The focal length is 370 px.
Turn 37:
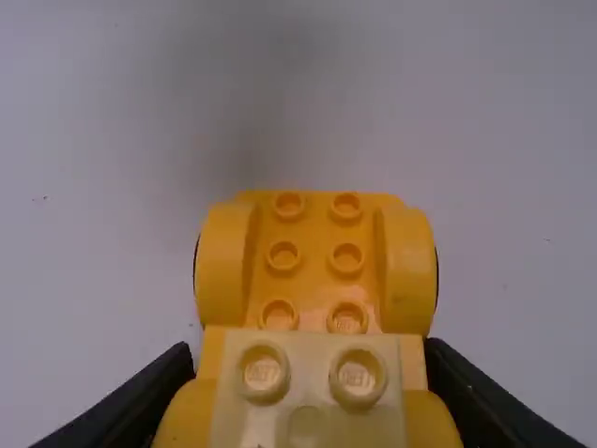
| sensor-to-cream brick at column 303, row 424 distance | 2.5 inches |
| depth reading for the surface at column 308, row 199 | 3.9 inches |
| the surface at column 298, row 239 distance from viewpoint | 3.7 inches |
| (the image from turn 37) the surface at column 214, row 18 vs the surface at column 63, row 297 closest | the surface at column 63, row 297 |
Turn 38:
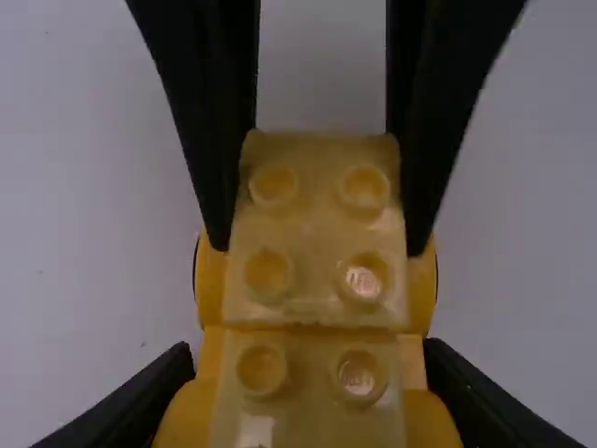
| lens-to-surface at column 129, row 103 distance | 6.2 inches |
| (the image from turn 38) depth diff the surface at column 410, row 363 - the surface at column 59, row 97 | -3.6 inches |
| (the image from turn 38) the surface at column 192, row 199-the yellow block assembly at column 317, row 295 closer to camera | the yellow block assembly at column 317, row 295 |
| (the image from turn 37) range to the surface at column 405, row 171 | 5.4 inches |
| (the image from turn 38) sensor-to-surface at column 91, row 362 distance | 4.0 inches |
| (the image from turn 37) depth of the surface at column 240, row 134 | 5.9 inches |
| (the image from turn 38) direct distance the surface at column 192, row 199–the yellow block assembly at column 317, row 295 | 3.2 inches |
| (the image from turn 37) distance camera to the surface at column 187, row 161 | 5.6 inches |
